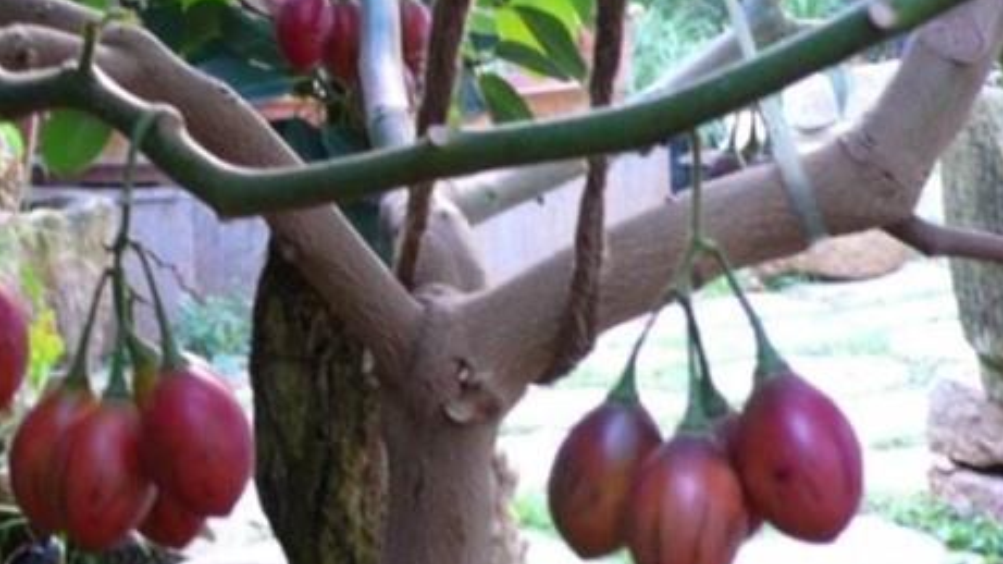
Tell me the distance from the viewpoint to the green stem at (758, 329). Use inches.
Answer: 47.6 inches
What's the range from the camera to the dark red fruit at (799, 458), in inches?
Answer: 46.9 inches
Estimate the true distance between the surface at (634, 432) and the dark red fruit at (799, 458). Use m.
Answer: 0.065 meters
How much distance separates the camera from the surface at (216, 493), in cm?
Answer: 125.6 centimeters
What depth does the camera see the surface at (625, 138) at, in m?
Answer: 1.054 meters
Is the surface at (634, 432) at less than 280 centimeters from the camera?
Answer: Yes
